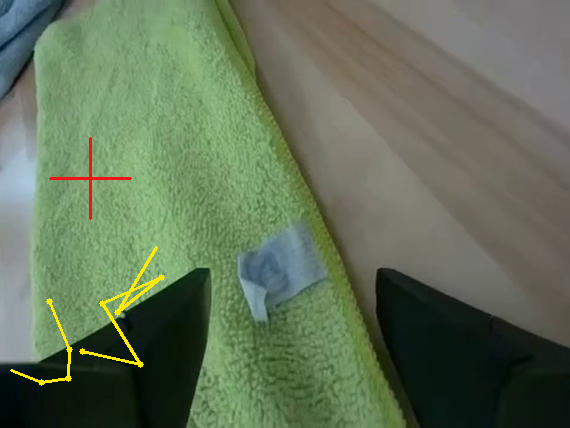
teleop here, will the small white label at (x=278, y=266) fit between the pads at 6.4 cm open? yep
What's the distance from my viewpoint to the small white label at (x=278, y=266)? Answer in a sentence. The image puts the small white label at (x=278, y=266) at a depth of 12.1 cm.
